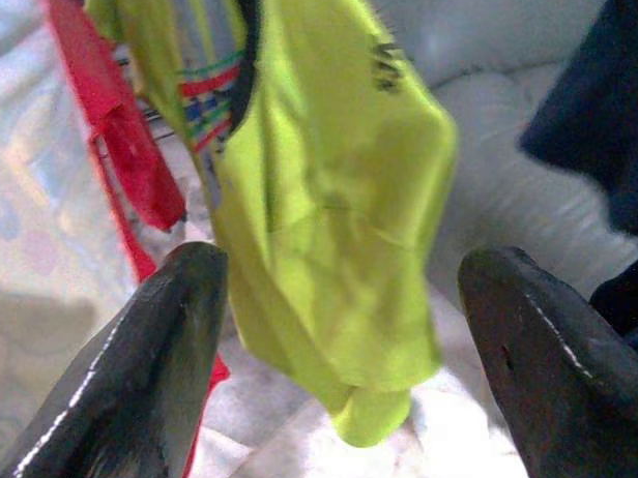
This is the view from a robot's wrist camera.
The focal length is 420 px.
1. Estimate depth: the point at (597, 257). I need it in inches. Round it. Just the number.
20
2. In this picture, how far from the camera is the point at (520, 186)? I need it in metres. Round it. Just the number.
0.56
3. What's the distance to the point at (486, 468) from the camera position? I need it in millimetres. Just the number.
715
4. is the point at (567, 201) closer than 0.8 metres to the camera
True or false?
True.
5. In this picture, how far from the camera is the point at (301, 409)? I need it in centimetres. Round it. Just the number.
78
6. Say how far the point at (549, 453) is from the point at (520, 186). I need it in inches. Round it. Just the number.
22
